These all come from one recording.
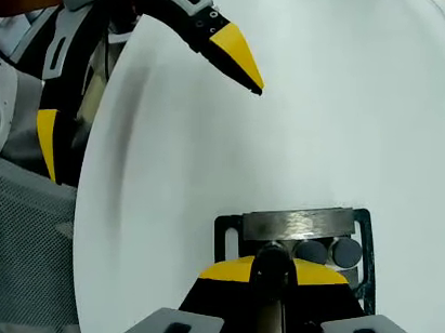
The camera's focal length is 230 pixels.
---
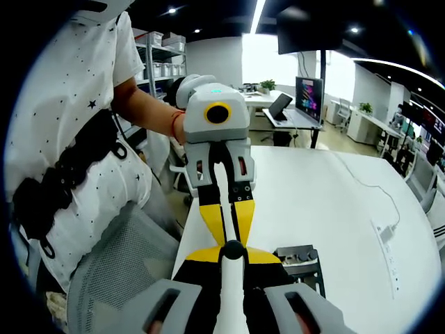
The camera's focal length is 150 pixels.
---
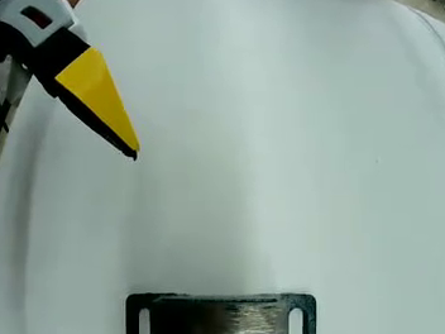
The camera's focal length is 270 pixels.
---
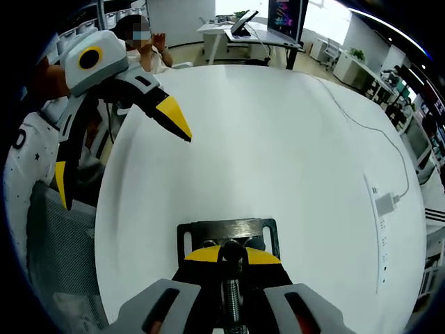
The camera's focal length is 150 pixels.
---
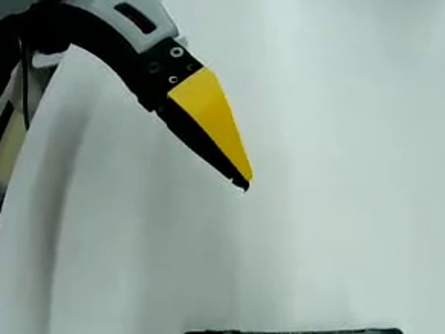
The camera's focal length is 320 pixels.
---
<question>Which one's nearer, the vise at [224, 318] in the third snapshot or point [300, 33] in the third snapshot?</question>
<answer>the vise at [224, 318] in the third snapshot</answer>
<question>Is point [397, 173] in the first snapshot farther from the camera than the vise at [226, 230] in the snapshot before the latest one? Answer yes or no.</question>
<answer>yes</answer>
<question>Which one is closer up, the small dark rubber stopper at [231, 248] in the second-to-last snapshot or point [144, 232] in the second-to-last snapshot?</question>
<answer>the small dark rubber stopper at [231, 248] in the second-to-last snapshot</answer>
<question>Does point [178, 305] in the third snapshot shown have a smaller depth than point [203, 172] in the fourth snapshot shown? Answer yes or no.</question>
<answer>yes</answer>
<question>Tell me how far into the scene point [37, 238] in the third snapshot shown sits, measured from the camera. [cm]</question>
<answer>around 18.8 centimeters</answer>
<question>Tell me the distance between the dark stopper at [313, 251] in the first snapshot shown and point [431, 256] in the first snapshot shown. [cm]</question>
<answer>around 15.1 centimeters</answer>
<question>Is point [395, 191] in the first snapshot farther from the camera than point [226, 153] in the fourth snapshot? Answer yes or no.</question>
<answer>no</answer>
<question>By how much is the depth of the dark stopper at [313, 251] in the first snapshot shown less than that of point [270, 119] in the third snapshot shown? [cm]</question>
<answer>10.9 centimeters</answer>
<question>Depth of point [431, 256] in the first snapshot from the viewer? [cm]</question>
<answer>around 14.0 centimeters</answer>
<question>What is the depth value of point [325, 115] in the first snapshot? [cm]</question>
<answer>around 21.1 centimeters</answer>
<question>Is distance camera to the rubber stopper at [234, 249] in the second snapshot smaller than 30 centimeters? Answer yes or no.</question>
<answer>yes</answer>
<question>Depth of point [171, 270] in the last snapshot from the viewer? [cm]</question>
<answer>around 19.6 centimeters</answer>
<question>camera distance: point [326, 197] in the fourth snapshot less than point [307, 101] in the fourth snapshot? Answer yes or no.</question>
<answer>yes</answer>
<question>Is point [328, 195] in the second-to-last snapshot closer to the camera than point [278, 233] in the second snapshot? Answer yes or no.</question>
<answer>yes</answer>
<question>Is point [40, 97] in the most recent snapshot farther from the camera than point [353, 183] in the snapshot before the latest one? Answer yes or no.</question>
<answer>yes</answer>
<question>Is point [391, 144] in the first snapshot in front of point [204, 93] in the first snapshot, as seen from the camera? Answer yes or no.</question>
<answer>yes</answer>
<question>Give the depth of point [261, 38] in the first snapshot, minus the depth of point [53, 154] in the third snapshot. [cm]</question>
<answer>4.1 centimeters</answer>
